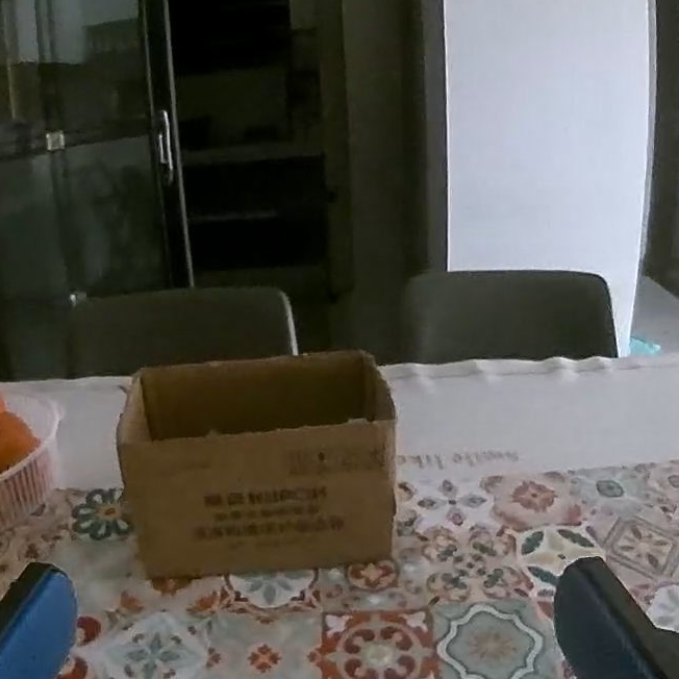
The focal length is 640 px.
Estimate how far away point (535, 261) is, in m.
1.72
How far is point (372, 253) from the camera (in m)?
1.96
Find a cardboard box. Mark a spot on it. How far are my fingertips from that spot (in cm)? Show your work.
Where the fingertips would meet: pixel (318, 564), depth ≈ 12.9 cm
Cardboard box: pixel (248, 468), depth ≈ 51.9 cm
Ahead = object depth − fingertip depth = 51.9 − 12.9 = 39.0 cm
Right of the fingertips ≈ -5.4 cm
Down from the fingertips ≈ 2.9 cm
Total distance = √(ahead² + right² + down²) = √(39.0² + (-5.4)² + 2.9²) = 39.5 cm
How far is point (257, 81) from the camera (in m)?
1.74
